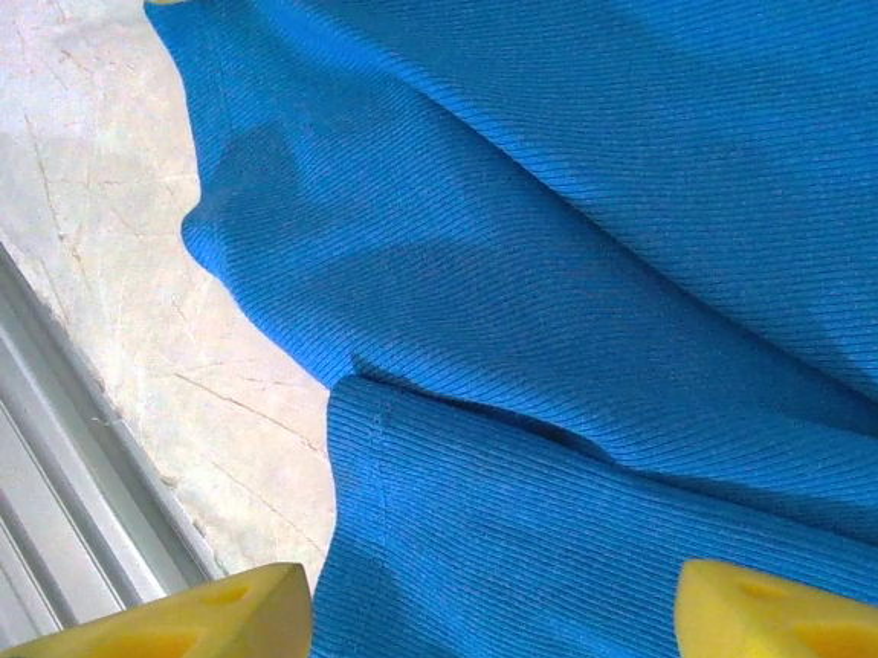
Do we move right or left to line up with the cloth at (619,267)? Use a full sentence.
To center on the cloth at (619,267), the arm must translate right.
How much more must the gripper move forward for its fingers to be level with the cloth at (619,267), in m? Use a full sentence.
Along the gripper's pointing direction, the cloth at (619,267) lies ahead of the fingertips by 0.067 m.
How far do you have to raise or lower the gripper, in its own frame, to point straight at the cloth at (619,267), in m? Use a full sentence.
For the arm to point straight at the cloth at (619,267), its up/down shift in the gripper's frame is 0.032 m up.
